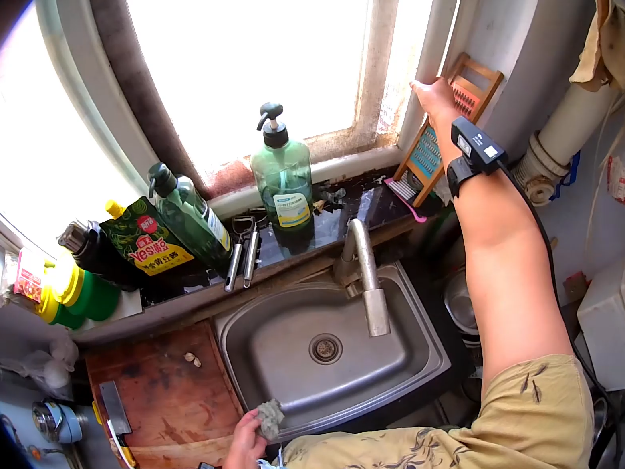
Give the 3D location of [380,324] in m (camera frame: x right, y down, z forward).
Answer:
(0.086, 0.116, 0.296)

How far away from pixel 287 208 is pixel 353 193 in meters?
0.198

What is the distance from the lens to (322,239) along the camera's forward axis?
0.728 metres

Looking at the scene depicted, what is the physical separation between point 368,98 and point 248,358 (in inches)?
31.55

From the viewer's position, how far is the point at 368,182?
0.574m

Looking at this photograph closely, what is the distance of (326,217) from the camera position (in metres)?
0.736

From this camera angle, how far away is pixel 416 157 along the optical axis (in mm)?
485

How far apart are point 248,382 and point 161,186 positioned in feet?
2.223

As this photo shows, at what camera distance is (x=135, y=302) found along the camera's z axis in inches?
17.52

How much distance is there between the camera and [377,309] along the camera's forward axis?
11.94 inches

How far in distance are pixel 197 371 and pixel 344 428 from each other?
404 millimetres

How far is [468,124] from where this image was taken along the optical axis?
20.2 cm

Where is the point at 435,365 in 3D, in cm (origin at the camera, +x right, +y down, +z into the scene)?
(32.3, 35.5, 53.5)

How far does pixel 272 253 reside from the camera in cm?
50.0

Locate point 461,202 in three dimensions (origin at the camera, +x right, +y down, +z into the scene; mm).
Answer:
(168, -36, 242)

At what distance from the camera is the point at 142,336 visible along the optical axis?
55.4 centimetres
